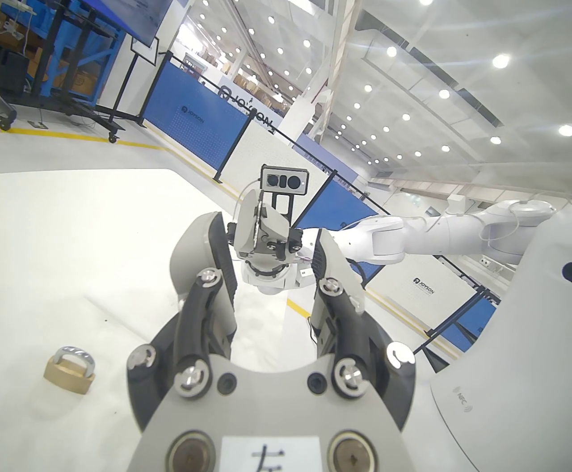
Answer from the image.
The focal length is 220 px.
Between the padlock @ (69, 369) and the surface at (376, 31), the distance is 17.6 ft.
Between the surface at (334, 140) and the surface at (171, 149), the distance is 16.8 ft.
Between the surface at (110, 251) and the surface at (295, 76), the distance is 22.7 ft.
